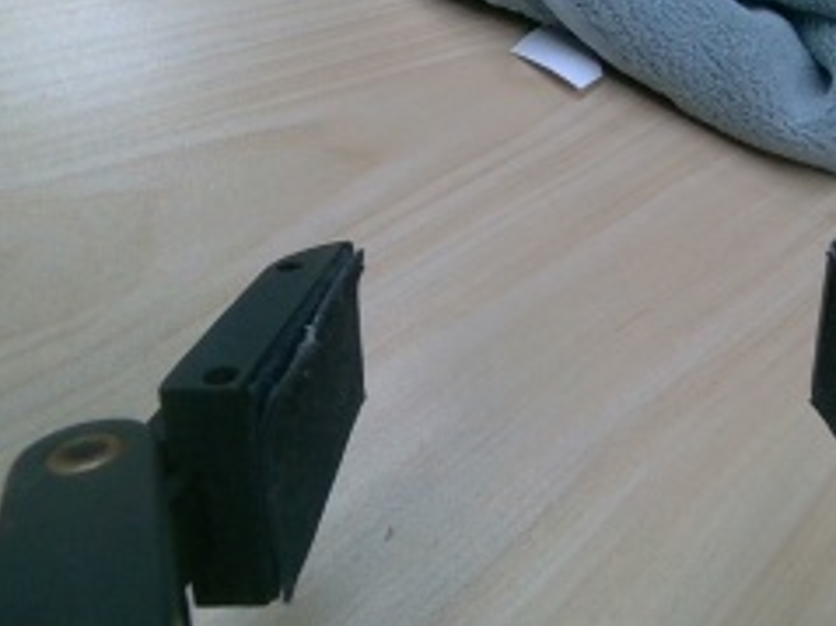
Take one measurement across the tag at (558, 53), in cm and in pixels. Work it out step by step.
Physical span ≈ 2.9 cm
Edges: (528, 36), (600, 78)
Apparent span = √((600 - 528)² + (78 - 36)²) = 83 px
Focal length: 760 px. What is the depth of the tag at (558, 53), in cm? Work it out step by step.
Distance = focal length · physical span / apparent span = 760 · 2.9 / 83 = 26.6 cm
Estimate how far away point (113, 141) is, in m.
0.18
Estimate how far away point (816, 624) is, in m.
0.16
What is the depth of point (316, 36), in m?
0.23
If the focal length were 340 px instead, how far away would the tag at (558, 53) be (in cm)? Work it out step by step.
Distance = focal length · physical span / apparent span = 340 · 2.9 / 83 = 11.9 cm
